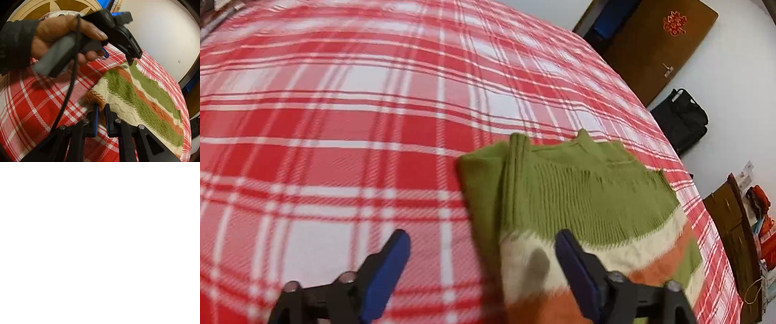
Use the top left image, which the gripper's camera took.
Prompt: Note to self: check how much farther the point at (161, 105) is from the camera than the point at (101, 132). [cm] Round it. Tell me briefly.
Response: Roughly 8 centimeters.

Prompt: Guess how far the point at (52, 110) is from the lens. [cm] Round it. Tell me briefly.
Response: Roughly 10 centimeters from the viewpoint.

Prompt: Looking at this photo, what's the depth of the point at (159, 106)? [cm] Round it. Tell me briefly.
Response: Around 17 centimeters.

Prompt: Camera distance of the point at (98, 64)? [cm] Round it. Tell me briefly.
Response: 22 centimeters or so.

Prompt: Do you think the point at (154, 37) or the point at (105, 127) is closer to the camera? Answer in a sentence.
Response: The nearer one is the point at (105, 127).

